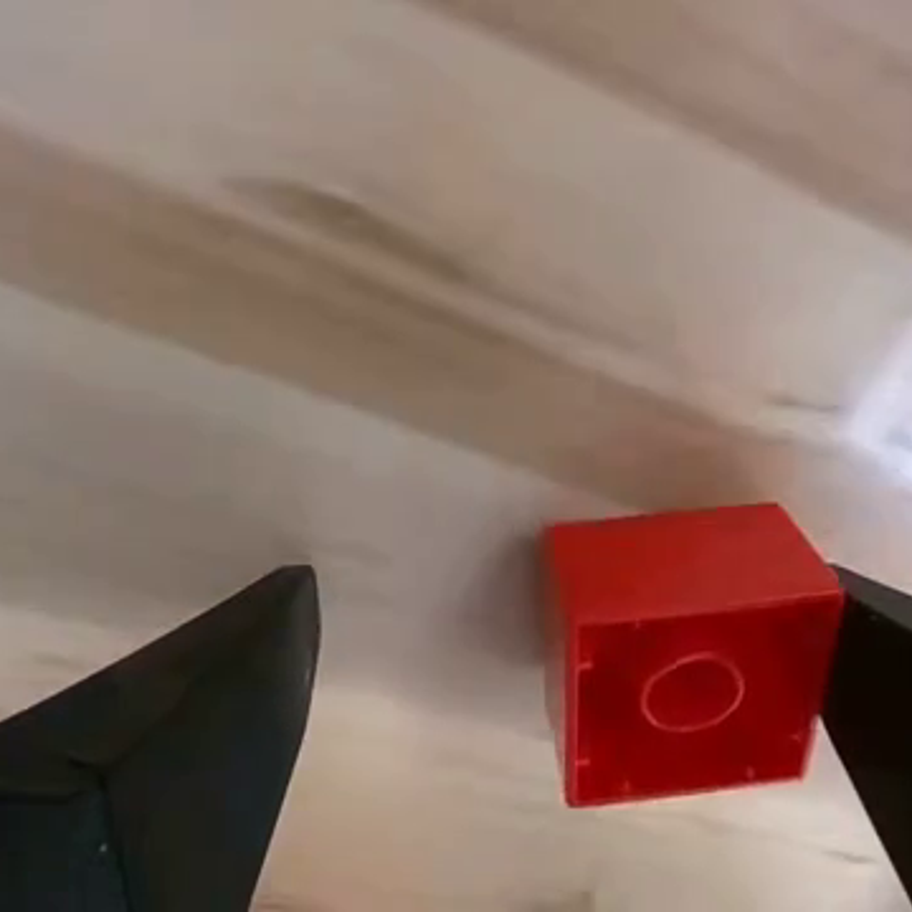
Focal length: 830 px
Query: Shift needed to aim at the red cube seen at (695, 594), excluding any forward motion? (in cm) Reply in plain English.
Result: 1.3 cm right and 0.8 cm up should do it.
